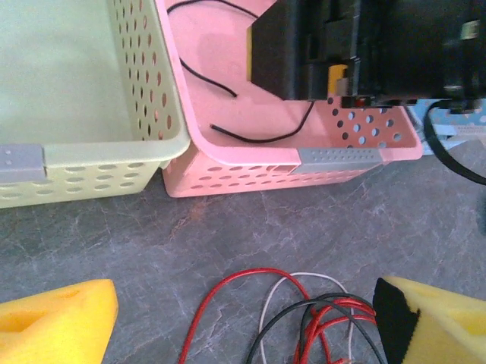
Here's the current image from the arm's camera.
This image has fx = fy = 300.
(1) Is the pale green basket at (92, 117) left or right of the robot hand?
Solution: left
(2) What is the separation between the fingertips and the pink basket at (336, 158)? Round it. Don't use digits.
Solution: twelve centimetres
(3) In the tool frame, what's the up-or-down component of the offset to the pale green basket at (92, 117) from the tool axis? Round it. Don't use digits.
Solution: up: two centimetres
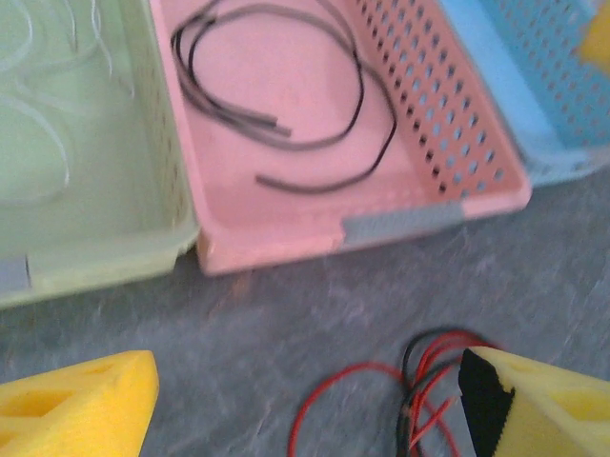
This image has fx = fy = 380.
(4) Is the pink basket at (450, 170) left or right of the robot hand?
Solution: right
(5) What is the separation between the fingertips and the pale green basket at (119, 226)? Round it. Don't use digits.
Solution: eighteen centimetres
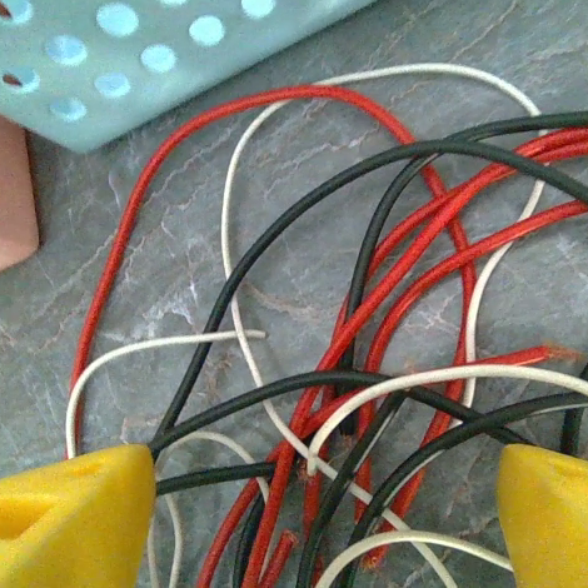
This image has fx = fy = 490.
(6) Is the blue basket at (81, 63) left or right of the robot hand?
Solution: left
